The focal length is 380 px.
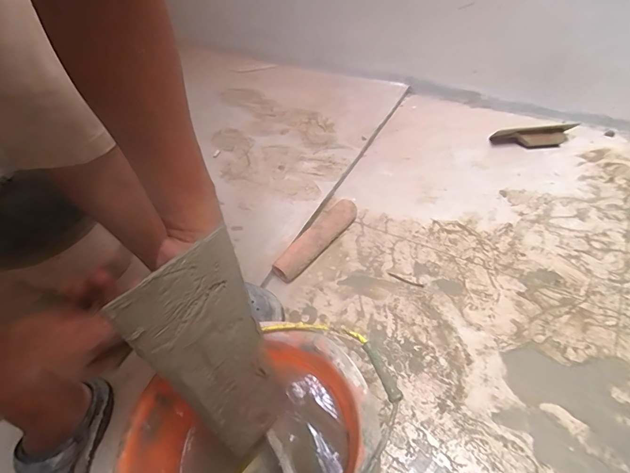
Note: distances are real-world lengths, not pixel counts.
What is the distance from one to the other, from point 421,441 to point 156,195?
510 mm

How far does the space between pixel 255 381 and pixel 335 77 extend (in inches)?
39.42

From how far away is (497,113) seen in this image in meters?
1.03

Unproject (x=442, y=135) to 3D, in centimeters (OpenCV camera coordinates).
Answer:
(33.6, -26.7, 100.0)

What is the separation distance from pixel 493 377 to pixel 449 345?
0.266 feet

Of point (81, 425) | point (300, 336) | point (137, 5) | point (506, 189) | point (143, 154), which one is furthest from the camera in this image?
point (506, 189)

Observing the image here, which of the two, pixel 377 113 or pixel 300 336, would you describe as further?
pixel 377 113

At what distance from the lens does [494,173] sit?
35.71 inches

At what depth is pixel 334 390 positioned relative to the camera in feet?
1.64

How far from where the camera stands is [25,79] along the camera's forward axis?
15.15 inches

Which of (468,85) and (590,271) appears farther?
(468,85)

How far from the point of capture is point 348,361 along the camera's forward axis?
46.7cm

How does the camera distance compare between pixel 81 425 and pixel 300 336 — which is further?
pixel 81 425

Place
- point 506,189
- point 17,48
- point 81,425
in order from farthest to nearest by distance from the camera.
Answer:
point 506,189 > point 81,425 > point 17,48

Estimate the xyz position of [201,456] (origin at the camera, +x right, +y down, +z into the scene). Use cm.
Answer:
(-15.0, 29.2, 50.2)

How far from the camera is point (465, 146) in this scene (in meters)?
0.96

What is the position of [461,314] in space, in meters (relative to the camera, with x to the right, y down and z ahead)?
(0.266, 0.143, 0.689)

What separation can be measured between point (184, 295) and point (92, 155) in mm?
278

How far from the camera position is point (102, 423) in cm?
60.2

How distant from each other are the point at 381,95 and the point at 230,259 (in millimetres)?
904

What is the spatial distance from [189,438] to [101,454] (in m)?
0.19

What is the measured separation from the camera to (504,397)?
0.60 meters

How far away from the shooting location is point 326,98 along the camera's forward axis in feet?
3.69
